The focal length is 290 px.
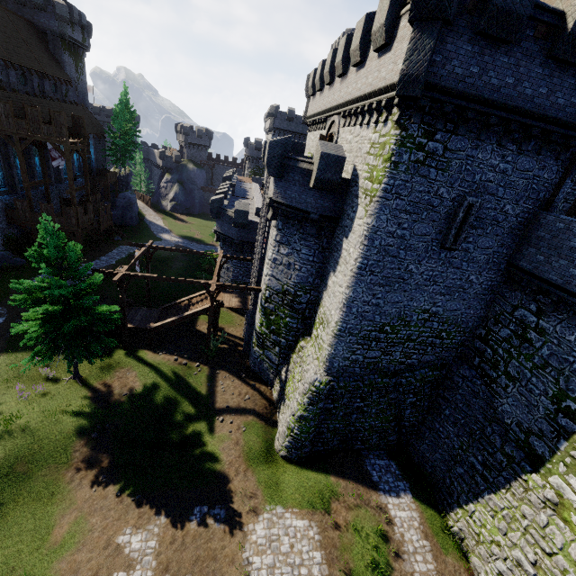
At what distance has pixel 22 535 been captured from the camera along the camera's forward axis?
12.7m

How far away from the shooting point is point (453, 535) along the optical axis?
14.8 m

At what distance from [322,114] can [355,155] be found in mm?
9394

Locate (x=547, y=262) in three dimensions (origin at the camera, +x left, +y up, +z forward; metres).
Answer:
(-11.38, 1.12, 12.62)

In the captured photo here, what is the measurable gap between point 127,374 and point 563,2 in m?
28.1

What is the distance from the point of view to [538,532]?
38.9 ft

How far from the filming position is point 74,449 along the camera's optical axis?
1574 centimetres

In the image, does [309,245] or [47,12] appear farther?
[47,12]

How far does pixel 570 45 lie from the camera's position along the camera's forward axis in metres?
9.77

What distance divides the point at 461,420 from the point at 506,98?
15.6 metres

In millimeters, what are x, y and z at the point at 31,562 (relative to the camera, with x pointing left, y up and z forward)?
(10703, -11456, 12039)

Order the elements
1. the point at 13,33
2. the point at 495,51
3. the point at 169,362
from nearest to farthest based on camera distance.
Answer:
the point at 495,51 → the point at 169,362 → the point at 13,33

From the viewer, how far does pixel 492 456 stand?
46.6ft

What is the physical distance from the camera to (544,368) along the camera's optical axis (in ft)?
41.7

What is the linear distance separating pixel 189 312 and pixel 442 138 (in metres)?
19.8

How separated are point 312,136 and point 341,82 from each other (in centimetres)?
810

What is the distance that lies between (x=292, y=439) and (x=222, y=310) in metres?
18.3

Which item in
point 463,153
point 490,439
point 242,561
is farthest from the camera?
point 490,439

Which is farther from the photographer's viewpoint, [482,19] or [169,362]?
[169,362]

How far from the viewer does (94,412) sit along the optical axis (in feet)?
57.6

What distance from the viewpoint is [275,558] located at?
12.9m

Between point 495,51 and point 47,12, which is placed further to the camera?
point 47,12

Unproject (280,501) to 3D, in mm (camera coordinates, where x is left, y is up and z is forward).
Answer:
(402, -11226, 15125)
